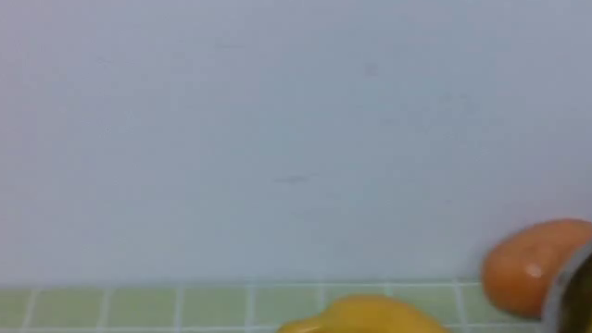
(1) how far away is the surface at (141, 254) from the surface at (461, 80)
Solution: 23 centimeters
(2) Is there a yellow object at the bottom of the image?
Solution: Yes, a yellow object is partly visible at the bottom of the image.
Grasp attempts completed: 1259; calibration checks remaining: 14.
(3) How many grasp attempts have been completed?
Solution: 1259 grasp attempts.
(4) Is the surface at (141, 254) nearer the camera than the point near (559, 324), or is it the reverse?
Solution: The point near (559, 324)
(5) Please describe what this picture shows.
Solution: The picture shows a pale, plain wall above a green surface with a grid of light lines, with a rounded yellow object at the bottom, a rounded orange object at the right, and part of a dark object with a grey rim at the right edge.
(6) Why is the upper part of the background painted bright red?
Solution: The upper part of the background is not bright red; it is a pale bluish grey.
